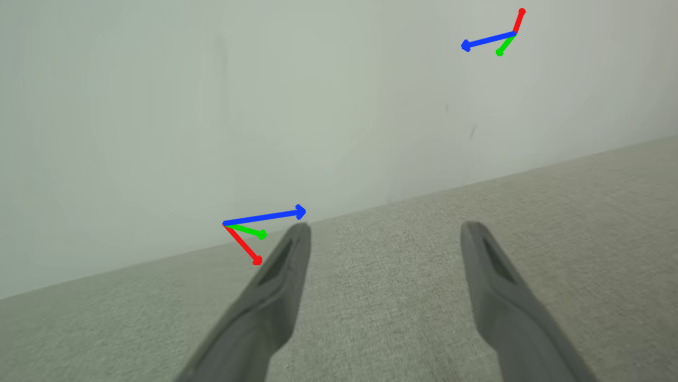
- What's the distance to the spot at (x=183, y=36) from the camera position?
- 15.6 in
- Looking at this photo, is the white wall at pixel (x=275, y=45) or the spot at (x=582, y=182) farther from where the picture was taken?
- the white wall at pixel (x=275, y=45)
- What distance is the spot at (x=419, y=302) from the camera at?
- 6.9 in
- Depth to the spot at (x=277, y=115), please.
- 17.0 in
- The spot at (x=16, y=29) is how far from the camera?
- 14.9 in
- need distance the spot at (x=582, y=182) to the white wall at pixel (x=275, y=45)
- 12.6 in
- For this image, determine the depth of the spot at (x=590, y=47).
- 17.7 in
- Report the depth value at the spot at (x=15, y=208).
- 16.9 in
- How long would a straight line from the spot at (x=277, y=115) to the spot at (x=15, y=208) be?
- 11.8 in
